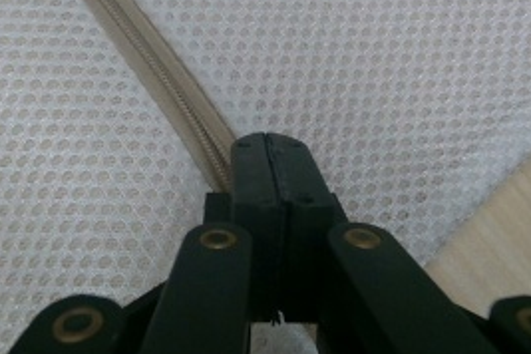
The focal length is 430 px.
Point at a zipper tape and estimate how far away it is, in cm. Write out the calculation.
Position in the image: (136, 36)
Endpoints: (120, 49), (153, 26)
Apparent span = √((153 - 120)² + (49 - 26)²) = 40 px
Actual span ≈ 1.1 cm
Distance from the camera = focal length × actual span / apparent span = 430 × 1.1 / 40 = 11.8 cm
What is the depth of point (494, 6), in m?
0.123
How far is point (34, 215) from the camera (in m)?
0.108
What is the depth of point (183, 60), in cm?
11.9
